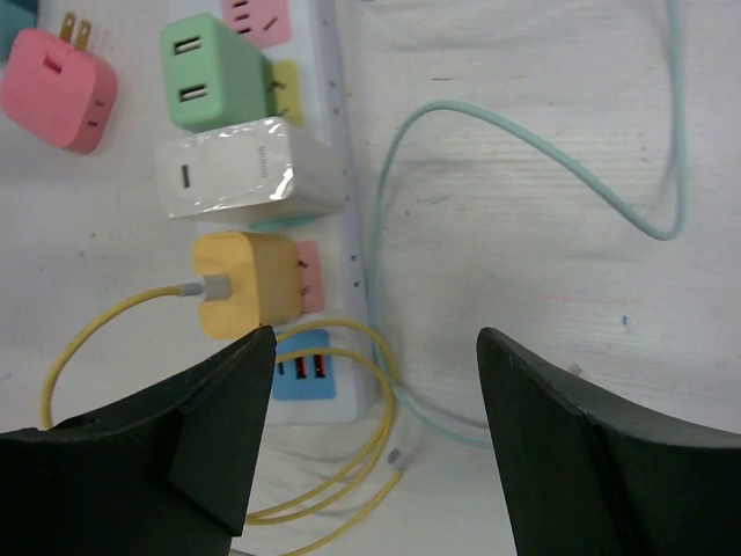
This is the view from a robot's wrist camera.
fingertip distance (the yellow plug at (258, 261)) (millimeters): 60
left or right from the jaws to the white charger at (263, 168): left
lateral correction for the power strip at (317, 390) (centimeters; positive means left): 2.8
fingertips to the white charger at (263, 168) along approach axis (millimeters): 48
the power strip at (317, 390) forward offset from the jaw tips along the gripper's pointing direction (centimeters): 1.9
